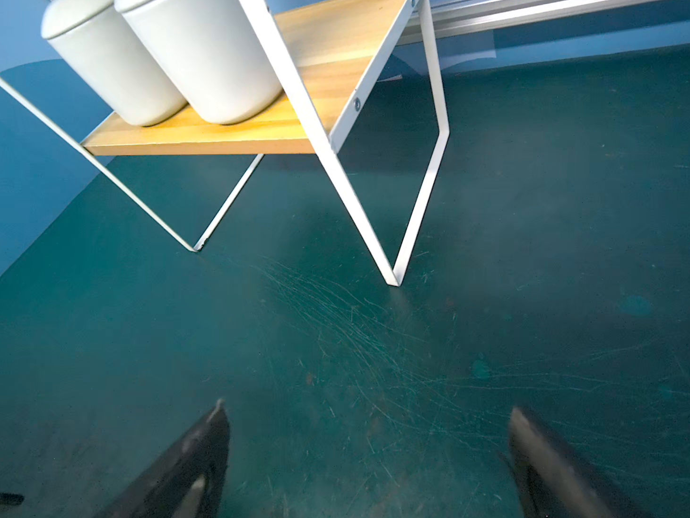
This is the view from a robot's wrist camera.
finger-to-white canister at (86, 31) gap = 30.9 cm.
